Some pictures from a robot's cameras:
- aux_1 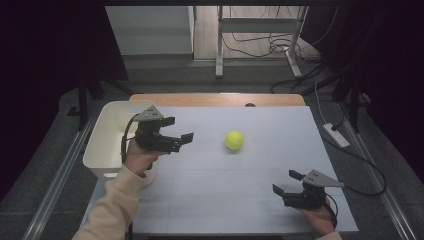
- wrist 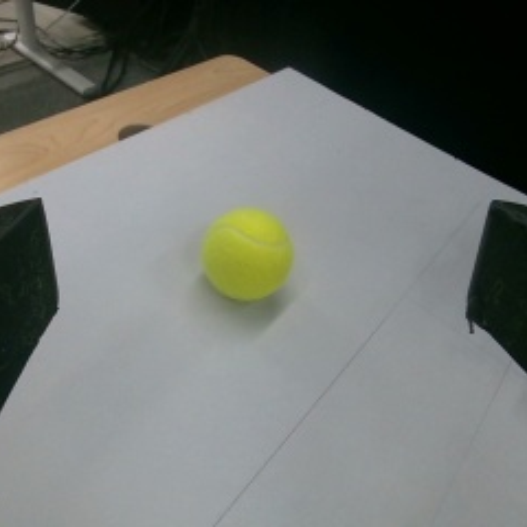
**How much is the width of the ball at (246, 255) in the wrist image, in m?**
0.063 m.

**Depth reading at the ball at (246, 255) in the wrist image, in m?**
0.319 m.

